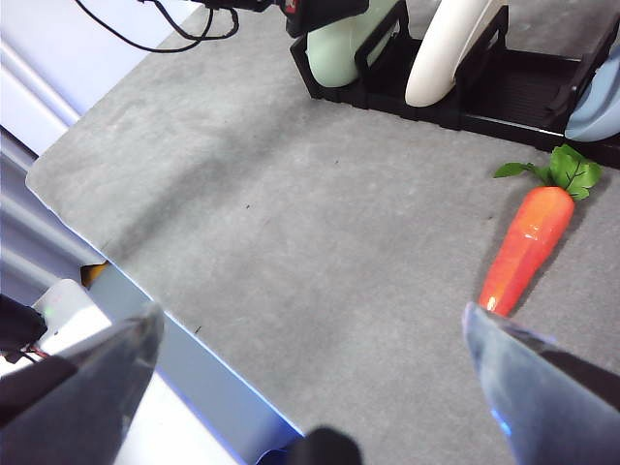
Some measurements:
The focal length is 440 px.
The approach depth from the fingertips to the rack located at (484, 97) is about 39.1 centimetres.
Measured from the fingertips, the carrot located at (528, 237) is 28.3 centimetres away.
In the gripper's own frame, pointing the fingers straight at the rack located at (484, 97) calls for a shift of 18.6 centimetres to the right and 3.5 centimetres up.
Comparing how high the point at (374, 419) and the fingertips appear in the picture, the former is lower.
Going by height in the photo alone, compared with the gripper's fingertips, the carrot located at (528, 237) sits higher.
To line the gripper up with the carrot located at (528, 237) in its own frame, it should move 17.2 centimetres to the right and 6.2 centimetres down.
